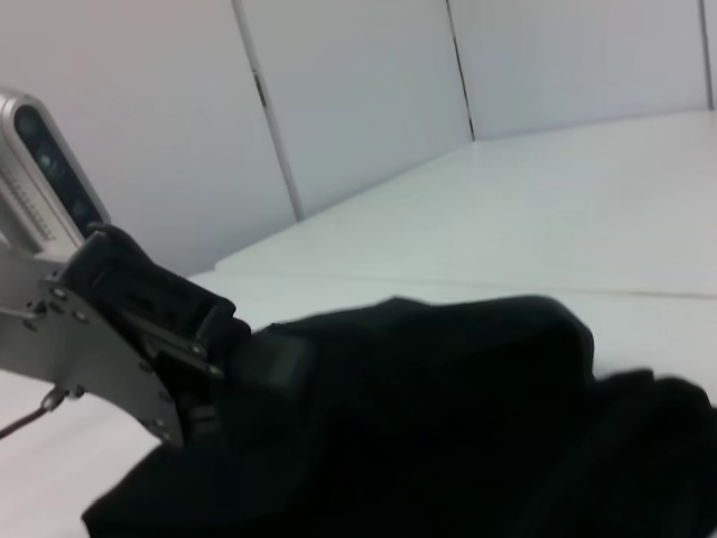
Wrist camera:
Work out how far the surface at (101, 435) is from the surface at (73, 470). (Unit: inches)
approx. 1.7 inches
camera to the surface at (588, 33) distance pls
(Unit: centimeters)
approx. 100.4 centimeters
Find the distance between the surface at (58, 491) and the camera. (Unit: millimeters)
approx. 422 millimeters
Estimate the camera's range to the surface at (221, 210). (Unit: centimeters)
approx. 96.1 centimeters
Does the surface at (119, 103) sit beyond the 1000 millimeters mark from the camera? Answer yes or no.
no
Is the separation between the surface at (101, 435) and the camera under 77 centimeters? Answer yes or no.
yes
